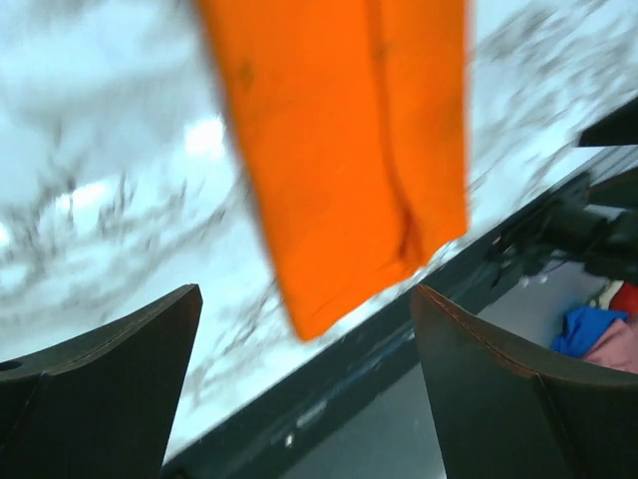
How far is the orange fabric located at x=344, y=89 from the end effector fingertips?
Estimated at 15.9 cm.
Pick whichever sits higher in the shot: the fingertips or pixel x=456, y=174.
In the shot, pixel x=456, y=174 appears higher than the fingertips.
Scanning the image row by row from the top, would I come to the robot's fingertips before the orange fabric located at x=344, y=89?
No.
